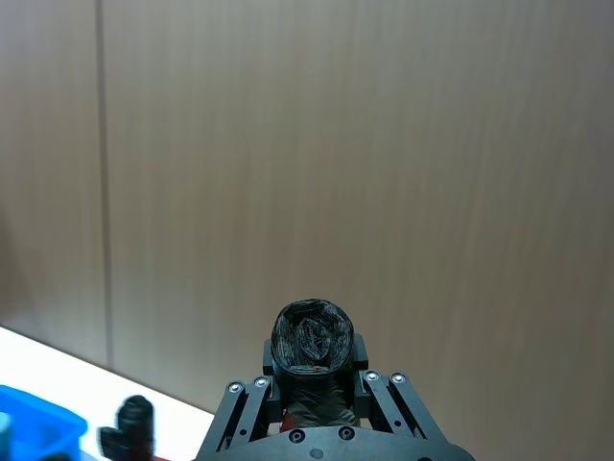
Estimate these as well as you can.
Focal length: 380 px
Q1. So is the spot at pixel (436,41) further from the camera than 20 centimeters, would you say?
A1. Yes.

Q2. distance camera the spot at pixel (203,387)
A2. About 61 centimeters.

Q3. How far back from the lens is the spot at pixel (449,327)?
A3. About 44 centimeters.

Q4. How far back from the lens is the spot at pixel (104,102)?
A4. About 59 centimeters.

